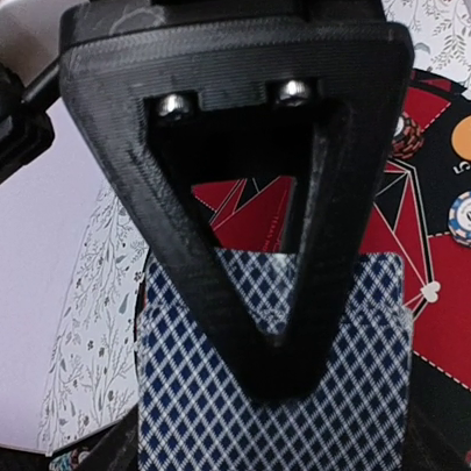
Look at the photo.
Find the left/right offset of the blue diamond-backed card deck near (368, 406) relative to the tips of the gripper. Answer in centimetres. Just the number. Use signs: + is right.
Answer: 2
